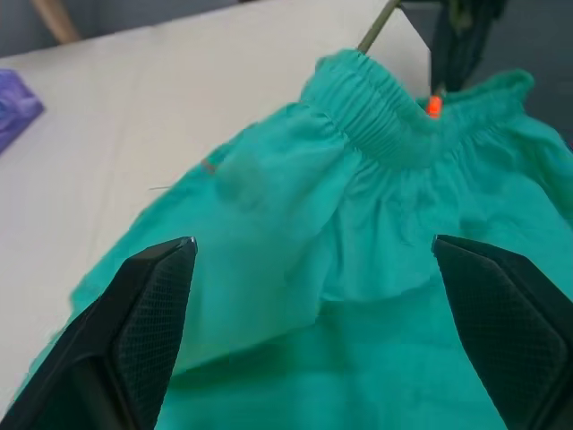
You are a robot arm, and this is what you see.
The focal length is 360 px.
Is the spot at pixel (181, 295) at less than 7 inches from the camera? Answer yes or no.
yes
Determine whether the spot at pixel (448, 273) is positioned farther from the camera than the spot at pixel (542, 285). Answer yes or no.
yes
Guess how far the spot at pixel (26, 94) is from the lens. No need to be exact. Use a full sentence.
From the viewpoint of this photo, the spot at pixel (26, 94) is 18 inches away.
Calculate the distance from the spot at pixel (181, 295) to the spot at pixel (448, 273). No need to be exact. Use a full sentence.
The distance separating the spot at pixel (181, 295) and the spot at pixel (448, 273) is roughly 3 inches.
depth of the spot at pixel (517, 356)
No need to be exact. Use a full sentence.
The z-distance from the camera to the spot at pixel (517, 356) is 3 inches.
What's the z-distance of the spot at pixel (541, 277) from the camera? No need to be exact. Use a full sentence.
The range from the camera to the spot at pixel (541, 277) is 3 inches.
